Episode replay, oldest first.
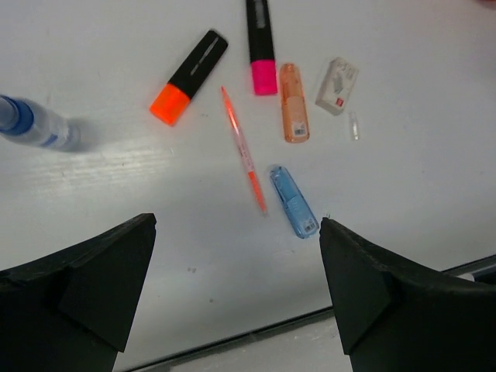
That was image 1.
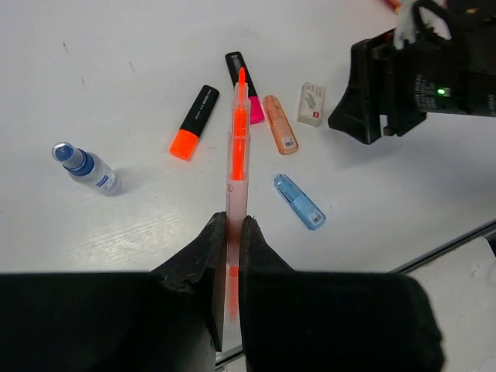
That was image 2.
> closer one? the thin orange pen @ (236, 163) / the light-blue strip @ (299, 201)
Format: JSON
{"value": "thin orange pen"}
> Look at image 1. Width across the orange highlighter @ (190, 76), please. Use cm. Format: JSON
{"value_cm": 2.6}
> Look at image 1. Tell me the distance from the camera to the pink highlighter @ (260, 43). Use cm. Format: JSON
{"value_cm": 31.0}
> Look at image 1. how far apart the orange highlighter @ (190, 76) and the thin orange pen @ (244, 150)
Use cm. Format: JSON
{"value_cm": 8.9}
